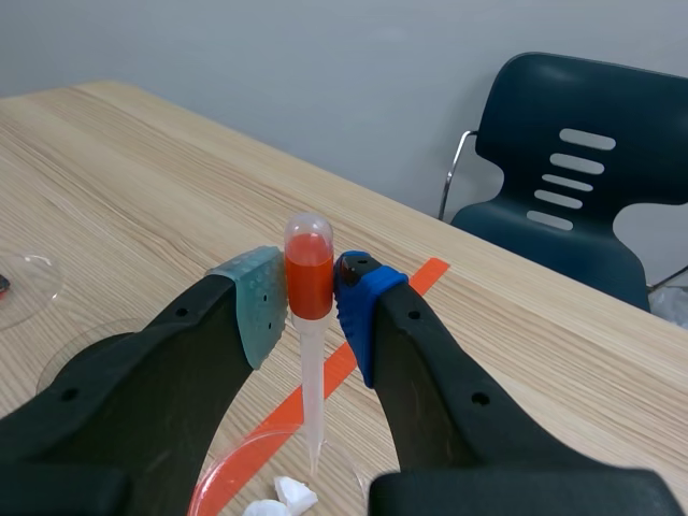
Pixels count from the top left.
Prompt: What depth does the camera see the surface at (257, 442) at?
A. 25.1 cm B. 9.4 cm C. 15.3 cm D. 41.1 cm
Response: A

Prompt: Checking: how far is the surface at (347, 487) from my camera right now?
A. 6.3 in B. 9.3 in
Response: B

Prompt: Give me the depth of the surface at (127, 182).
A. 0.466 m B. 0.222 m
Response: A

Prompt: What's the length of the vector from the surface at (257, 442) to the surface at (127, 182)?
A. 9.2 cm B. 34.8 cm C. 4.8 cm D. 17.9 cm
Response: B

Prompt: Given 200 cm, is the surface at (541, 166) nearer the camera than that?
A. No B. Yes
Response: B

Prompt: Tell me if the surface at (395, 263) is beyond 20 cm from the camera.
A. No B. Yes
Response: B

